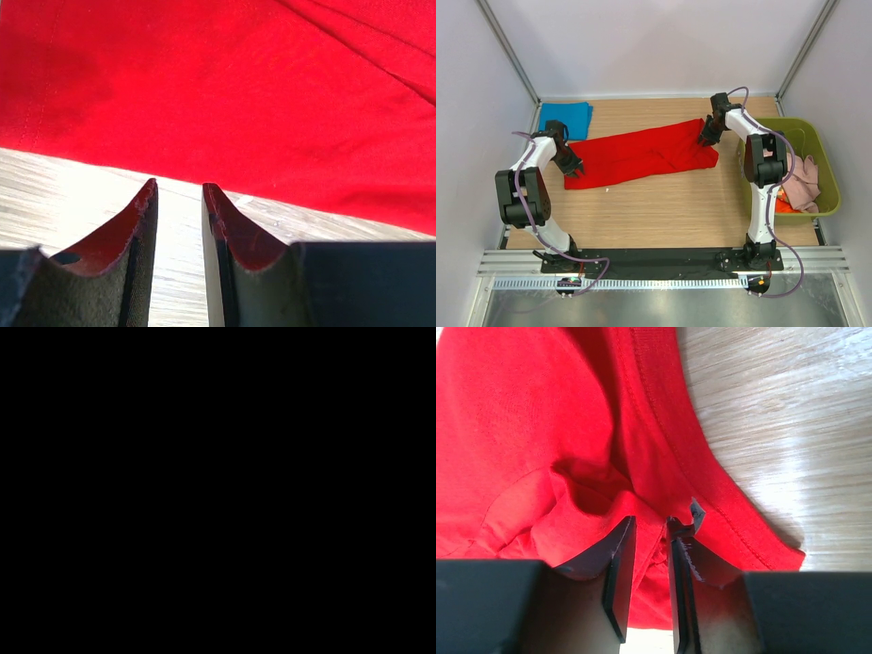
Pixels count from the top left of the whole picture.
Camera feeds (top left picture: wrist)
Q1. Give the along-axis distance from the fingertip plane to the red hem near (40, 87).
A) 4.5 centimeters
B) 2.8 centimeters
A1. B

Q2. On which side, left or right, of the fingers is the red hem near (40, 87)?
A) right
B) left
A2. B

